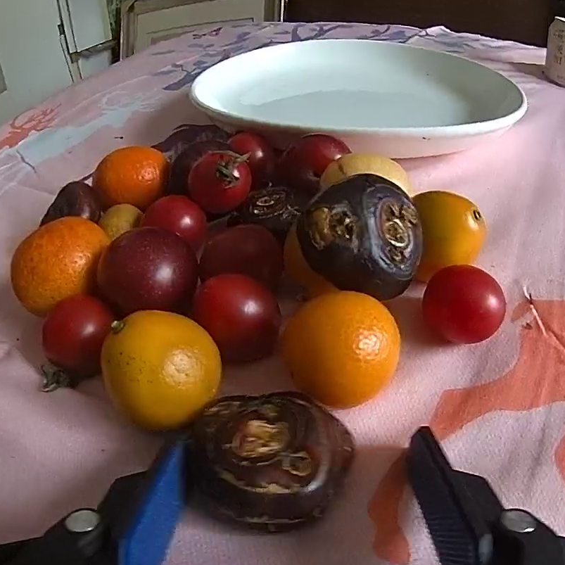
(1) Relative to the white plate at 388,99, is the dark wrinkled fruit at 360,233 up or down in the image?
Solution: down
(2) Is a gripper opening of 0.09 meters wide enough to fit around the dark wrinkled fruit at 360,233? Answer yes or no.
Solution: yes
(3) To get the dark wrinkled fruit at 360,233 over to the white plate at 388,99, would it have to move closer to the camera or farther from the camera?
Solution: farther
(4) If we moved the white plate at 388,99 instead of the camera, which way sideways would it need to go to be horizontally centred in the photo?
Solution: left
